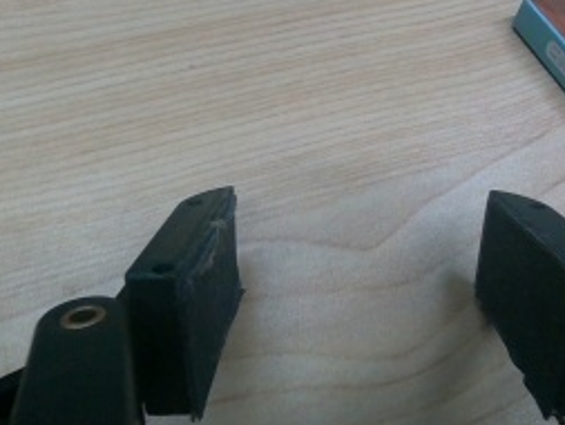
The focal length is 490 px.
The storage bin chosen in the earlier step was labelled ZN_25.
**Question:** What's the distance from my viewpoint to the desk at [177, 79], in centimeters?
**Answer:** 14.0 centimetres.

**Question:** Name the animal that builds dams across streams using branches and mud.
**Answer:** The beaver

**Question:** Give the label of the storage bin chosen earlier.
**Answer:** ZN_25

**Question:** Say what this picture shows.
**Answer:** Two black gripper fingers are held open over a light wood-grain surface, with the corner of a blue and reddish-brown object at the top right.

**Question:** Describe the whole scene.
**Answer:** A pale surface with visible wood grain fills most of the view. Two dark gripper fingers reach in from the lower left and the right, with nothing held between them. Part of a blue-edged object with a reddish-brown top is visible in the upper right corner.

